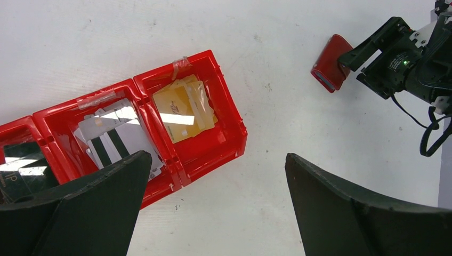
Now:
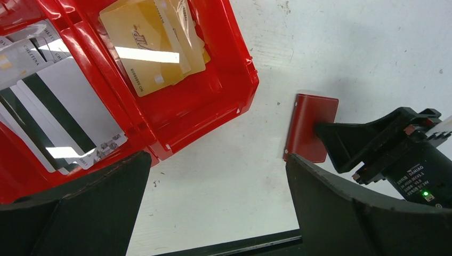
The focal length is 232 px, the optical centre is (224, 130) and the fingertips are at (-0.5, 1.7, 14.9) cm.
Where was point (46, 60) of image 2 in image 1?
[120, 121]
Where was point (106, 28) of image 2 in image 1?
[156, 102]
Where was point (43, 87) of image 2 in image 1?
[117, 136]
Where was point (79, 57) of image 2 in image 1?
[145, 119]
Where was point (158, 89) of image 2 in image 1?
[183, 139]
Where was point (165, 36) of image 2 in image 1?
[189, 106]
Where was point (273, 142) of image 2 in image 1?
[264, 180]
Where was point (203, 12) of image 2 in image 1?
[212, 91]
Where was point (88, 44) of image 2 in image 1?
[151, 112]
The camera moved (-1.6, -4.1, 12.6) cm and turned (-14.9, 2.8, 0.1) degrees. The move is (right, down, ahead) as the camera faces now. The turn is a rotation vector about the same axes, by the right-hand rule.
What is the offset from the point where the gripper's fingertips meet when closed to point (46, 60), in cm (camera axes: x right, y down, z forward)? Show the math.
Same point in image 1: (120, 121)
Lens distortion: small
With the camera's turn undone = (120, 121) rotated by (14.9, -2.8, -0.1) degrees = (101, 58)
Disparity in x = 101 − 46 = 55 px
Pixels from centre = 101 − 224 = -123 px
Depth = (focal length × move right − pixels from centre × move ahead) / disparity = (232 × (-1.6) − (-123) × 12.6) / 55 = (-371.2 − (-1549.8)) / 55 = 1178.6 / 55 = 21.4 cm
Right of the camera ≈ -16.7 cm
Down from the camera ≈ -6.7 cm
Offset = (right, down, depth) − fingertips = (-16.7, -6.7, 21.4) − (-0.5, 1.7, 14.9) = (-16.2, -8.4, 6.5) cm
Between the fingers? no
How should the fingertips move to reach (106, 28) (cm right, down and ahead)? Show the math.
Same point in image 1: (156, 102)
Lens distortion: small
With the camera's turn undone = (156, 102) rotated by (14.9, -2.8, -0.1) degrees = (138, 36)
Disparity in x = 138 − 106 = 32 px
Pixels from centre = 138 − 224 = -86 px
Depth = (focal length × move right − pixels from centre × move ahead) / disparity = (232 × (-1.6) − (-86) × 12.6) / 32 = (-371.2 − (-1083.6)) / 32 = 712.4 / 32 = 22.3 cm
Right of the camera ≈ -11.6 cm
Down from the camera ≈ -10.0 cm
Offset = (right, down, depth) − fingertips = (-11.6, -10.0, 22.3) − (-0.5, 1.7, 14.9) = (-11.1, -11.7, 7.4) cm
Between the fingers? no
